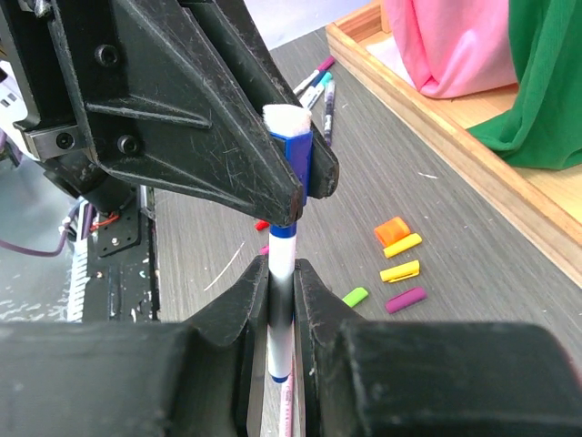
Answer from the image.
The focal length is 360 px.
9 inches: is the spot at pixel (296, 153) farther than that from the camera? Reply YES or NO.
NO
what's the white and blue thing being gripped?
a marker
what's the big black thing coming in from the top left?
a robot gripper
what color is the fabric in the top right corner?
green
